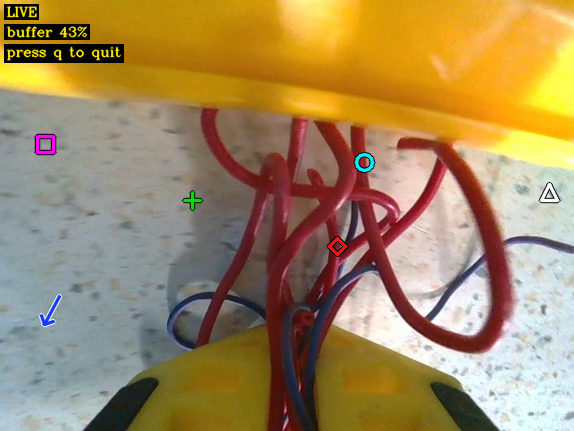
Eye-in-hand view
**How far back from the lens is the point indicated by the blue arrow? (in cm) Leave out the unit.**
8.4

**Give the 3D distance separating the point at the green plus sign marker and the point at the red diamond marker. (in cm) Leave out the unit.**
3.8

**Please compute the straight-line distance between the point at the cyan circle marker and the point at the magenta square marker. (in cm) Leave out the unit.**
7.3

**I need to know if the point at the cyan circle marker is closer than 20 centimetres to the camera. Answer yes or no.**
Yes

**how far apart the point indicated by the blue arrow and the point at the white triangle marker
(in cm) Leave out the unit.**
14.1

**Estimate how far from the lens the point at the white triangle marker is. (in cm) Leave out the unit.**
10.1

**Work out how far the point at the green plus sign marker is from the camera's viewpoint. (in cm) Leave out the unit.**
8.4

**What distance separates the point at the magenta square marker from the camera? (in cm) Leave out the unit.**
7.5

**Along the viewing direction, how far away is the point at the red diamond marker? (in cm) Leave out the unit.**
8.9

